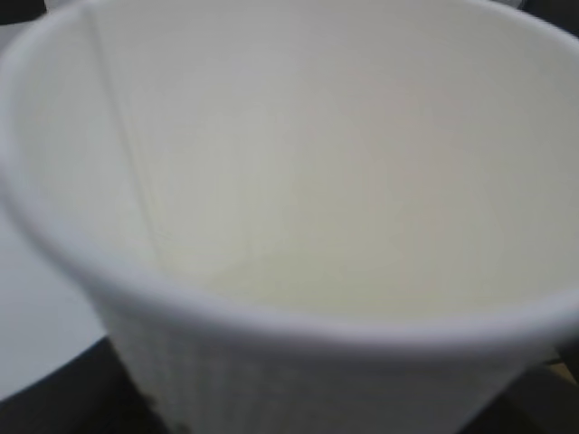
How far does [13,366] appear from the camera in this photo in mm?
255

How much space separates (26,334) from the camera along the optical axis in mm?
271

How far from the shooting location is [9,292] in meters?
0.30

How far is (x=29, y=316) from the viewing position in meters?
0.28

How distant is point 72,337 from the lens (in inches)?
10.65

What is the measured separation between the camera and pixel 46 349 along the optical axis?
26.4 centimetres
